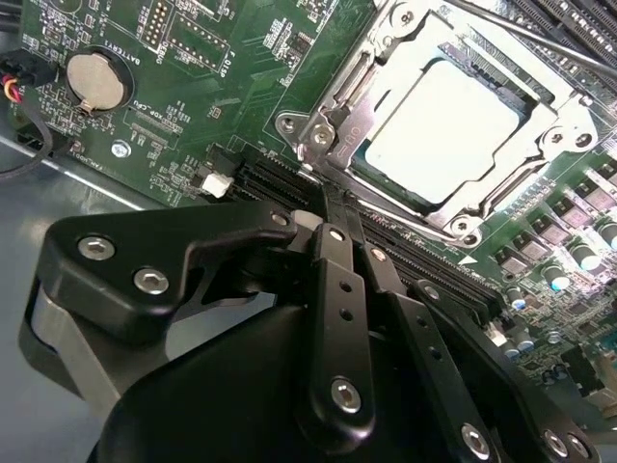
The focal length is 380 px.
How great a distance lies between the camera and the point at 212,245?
3.49 inches

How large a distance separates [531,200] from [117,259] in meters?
0.154

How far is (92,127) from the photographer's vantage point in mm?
151

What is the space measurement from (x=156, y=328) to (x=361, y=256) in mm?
71

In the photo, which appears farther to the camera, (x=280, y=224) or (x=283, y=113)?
(x=283, y=113)

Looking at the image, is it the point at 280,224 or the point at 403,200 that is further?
the point at 403,200

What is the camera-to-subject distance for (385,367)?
83 mm

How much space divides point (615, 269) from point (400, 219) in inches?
4.10

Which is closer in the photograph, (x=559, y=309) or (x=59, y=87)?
(x=59, y=87)

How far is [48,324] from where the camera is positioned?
0.232 ft

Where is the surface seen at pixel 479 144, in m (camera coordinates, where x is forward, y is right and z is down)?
(0.136, 0.062, -0.031)

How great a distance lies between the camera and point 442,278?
179mm

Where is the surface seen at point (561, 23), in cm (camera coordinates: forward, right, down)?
(11.7, 7.9, -6.4)

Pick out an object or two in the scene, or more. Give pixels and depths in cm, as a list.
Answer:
- thin metal locking lever (406, 222): 16.3 cm
- small square silvery-grey cpu (439, 130): 13.3 cm
- thin silver-grey metal cpu cover (371, 72): 12.6 cm

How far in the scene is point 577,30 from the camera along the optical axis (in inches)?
4.65

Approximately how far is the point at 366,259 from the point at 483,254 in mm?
81

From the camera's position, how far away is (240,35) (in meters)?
0.128

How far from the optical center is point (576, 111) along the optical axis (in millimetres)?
131
